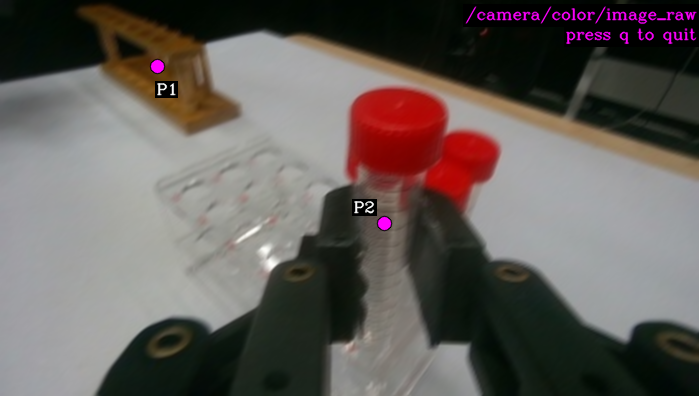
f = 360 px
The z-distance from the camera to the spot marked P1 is 49.1 centimeters.
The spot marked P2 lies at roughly 8.2 centimeters from the camera.
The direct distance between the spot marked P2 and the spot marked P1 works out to 52.5 centimeters.
